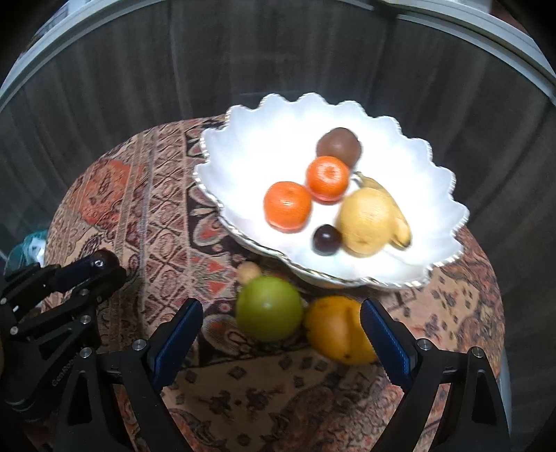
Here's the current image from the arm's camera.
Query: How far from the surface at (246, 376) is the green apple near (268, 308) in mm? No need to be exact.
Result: about 64 millimetres
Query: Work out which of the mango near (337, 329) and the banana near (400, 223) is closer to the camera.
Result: the mango
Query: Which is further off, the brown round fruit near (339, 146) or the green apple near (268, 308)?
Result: the brown round fruit
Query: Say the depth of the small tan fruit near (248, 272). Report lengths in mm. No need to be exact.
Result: about 168 millimetres
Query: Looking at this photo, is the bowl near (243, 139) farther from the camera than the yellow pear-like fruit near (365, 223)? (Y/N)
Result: Y
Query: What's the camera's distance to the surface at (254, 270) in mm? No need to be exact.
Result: about 169 millimetres
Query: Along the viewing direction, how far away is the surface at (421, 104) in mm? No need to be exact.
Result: about 282 millimetres
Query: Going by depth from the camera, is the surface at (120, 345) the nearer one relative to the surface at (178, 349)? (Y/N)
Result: N
